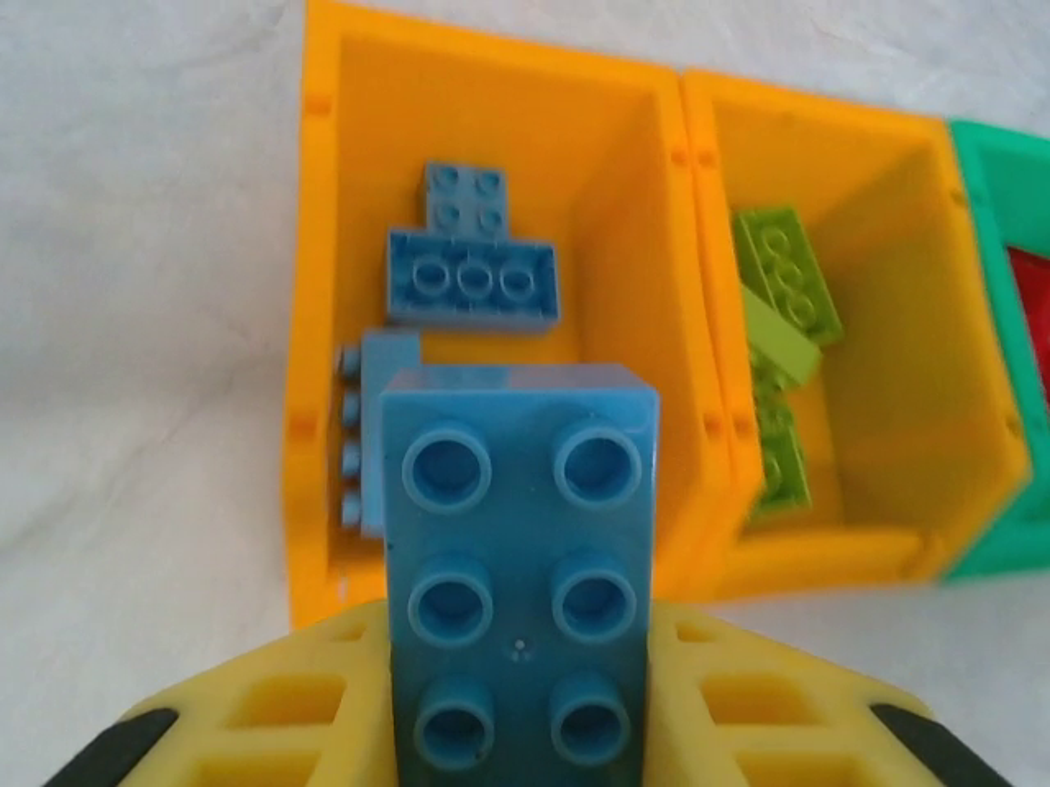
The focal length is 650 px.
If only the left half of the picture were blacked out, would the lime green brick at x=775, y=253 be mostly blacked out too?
no
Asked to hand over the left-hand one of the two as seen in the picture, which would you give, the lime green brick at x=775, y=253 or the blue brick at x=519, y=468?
the blue brick
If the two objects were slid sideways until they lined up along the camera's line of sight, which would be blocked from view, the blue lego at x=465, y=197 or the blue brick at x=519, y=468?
the blue lego
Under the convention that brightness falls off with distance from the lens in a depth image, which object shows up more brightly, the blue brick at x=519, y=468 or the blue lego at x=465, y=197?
the blue brick
